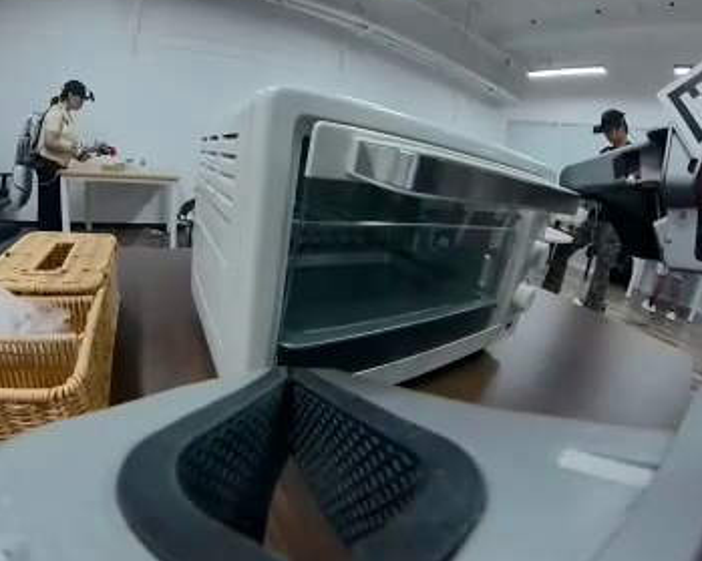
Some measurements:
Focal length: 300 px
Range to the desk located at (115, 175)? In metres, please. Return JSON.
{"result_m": 1.87}

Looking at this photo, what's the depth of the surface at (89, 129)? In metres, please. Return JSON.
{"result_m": 2.10}

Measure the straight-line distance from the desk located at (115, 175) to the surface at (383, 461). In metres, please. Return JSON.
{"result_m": 2.73}

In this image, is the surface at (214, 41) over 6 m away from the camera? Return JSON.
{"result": false}

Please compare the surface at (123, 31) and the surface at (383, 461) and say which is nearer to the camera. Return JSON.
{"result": "surface at (383, 461)"}

